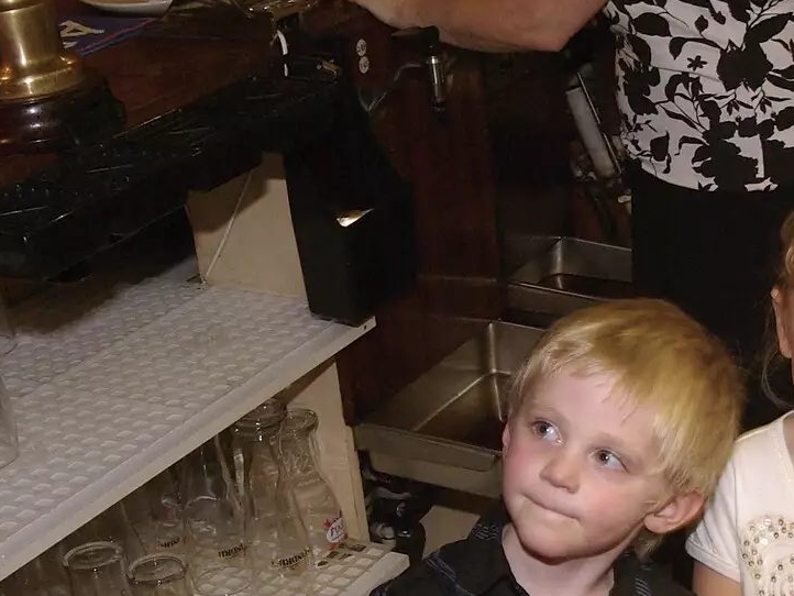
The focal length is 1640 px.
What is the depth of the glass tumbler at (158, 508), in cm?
211.9
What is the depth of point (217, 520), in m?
2.150
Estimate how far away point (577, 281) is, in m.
2.750
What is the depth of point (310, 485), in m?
2.162
